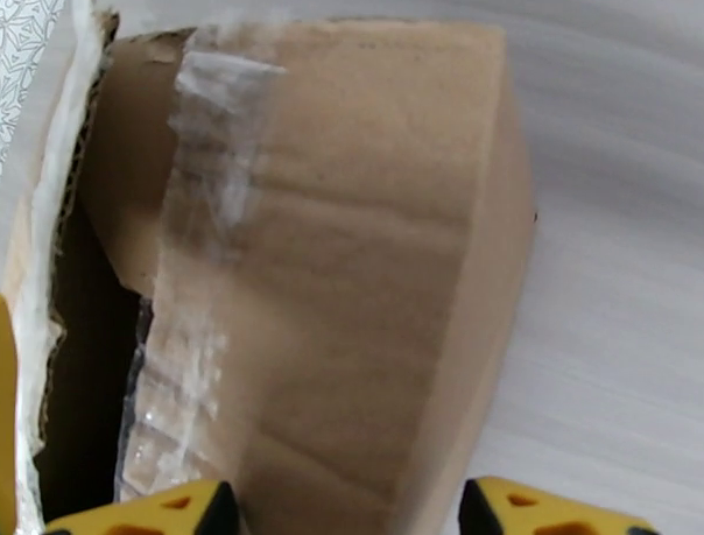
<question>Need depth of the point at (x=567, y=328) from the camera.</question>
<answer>~0.213 meters</answer>
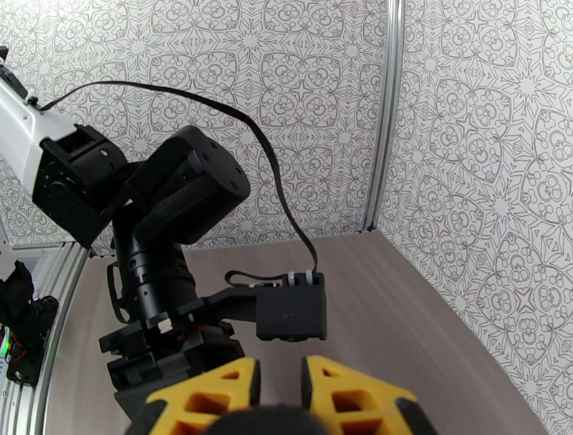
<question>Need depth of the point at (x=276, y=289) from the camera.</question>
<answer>~0.181 meters</answer>
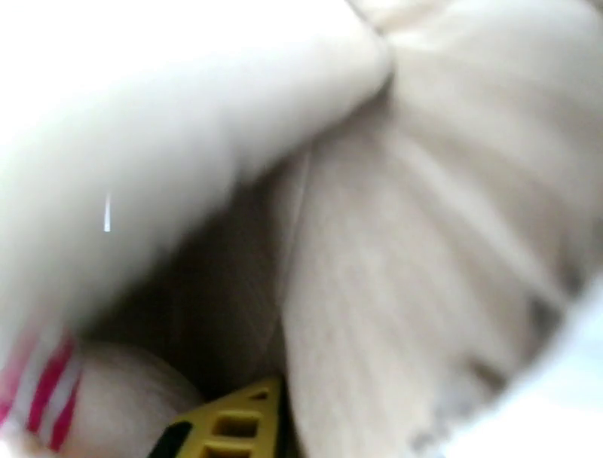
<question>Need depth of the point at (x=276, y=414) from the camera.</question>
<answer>~0.066 meters</answer>
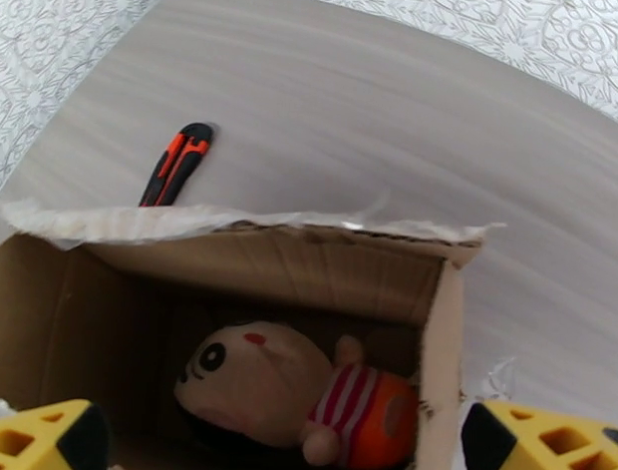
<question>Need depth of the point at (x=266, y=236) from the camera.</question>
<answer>~0.165 meters</answer>
